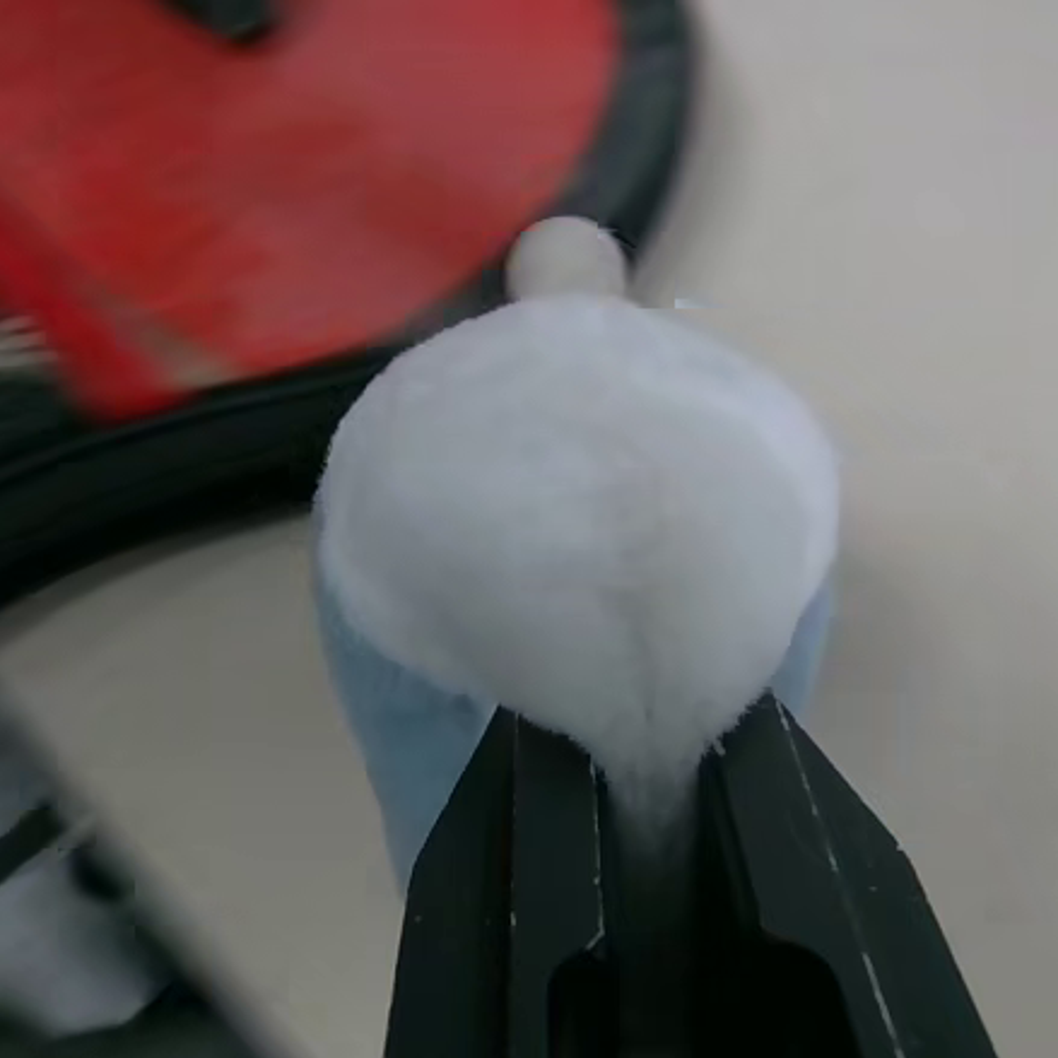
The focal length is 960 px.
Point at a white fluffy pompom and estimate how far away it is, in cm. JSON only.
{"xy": [582, 507], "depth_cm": 7.0}
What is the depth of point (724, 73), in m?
0.205
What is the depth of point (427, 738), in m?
0.090
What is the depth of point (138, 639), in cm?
15.6
